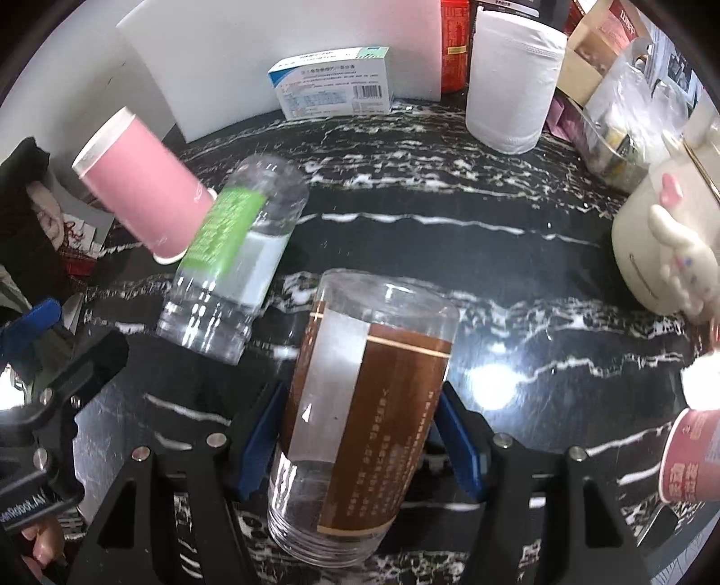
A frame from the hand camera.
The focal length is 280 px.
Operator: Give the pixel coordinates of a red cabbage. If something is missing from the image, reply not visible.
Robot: not visible
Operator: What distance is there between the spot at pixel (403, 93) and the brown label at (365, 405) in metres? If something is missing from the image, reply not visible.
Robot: 0.319 metres
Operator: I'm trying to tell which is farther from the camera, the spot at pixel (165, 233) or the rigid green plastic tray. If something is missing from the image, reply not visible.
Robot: not visible
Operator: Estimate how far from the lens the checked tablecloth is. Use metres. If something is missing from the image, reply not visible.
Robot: not visible
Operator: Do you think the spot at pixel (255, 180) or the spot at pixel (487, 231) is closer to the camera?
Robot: The spot at pixel (255, 180)
